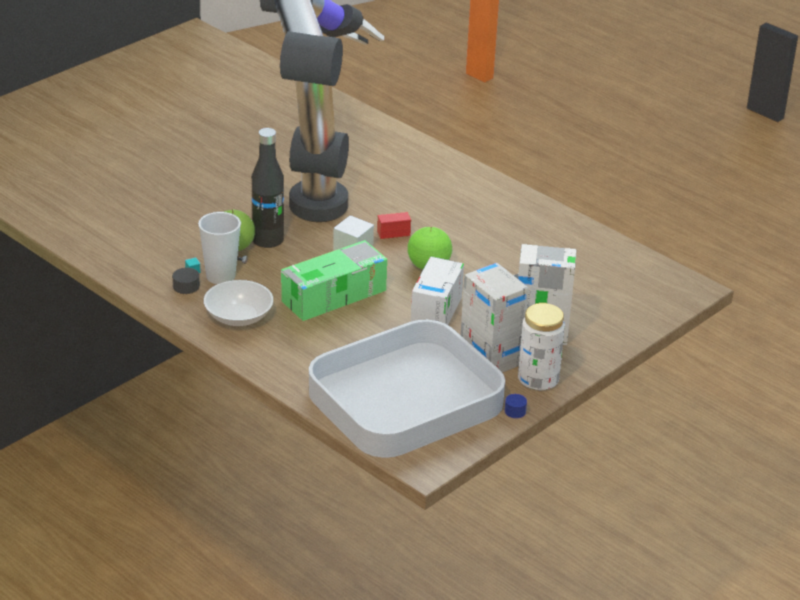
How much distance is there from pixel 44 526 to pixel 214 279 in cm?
106.2

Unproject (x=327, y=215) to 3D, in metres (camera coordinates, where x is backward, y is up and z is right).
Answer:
(-3.580, 0.161, -0.138)

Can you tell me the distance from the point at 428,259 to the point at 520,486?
109.2 centimetres

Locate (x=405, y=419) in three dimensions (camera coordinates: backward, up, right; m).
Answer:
(-3.104, -0.197, 0.009)

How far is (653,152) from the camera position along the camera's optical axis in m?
5.636

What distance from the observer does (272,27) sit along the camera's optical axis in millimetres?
6215

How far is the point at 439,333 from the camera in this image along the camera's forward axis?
10.698ft

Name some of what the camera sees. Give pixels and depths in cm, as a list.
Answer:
- box [494, 314]: 313.3 cm

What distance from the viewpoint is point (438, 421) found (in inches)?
119.86

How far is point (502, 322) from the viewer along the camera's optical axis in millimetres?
3155

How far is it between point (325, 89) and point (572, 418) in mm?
1459

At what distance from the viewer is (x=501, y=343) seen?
10.436 ft

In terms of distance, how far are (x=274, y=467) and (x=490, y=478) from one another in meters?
0.504

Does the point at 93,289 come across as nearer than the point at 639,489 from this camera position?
Yes

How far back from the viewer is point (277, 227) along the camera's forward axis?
3.493 m

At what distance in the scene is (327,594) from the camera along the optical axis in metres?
4.051

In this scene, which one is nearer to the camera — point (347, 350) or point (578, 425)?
point (347, 350)

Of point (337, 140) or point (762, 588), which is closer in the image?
point (337, 140)
